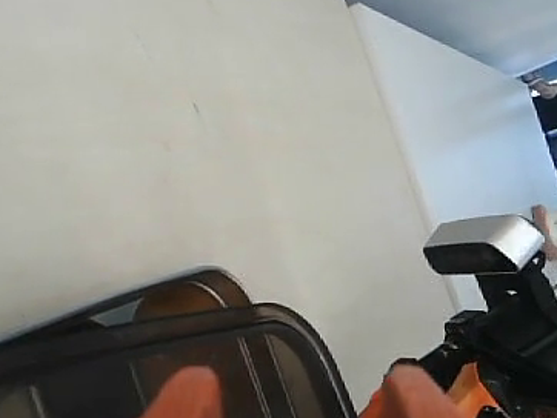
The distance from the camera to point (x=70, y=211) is 0.392 m.
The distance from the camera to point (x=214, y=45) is 0.599 m.
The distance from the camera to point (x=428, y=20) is 1.422 m.
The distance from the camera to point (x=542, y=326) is 0.356 m.
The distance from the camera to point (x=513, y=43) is 1.848 m.
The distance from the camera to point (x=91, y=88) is 0.444 m.
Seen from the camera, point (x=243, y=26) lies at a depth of 0.662 m.
